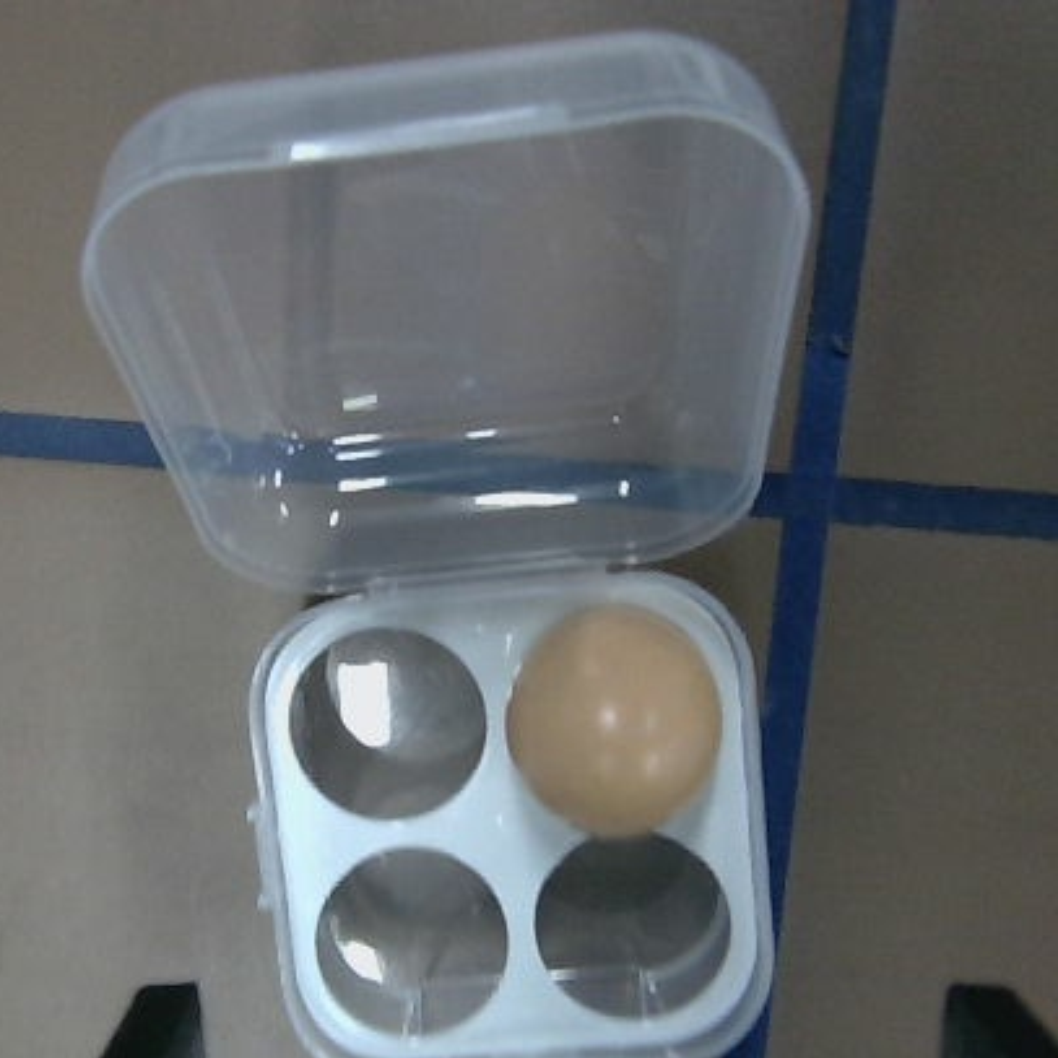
is the brown egg at <614, 708> thinner than 10 cm across
Answer: yep
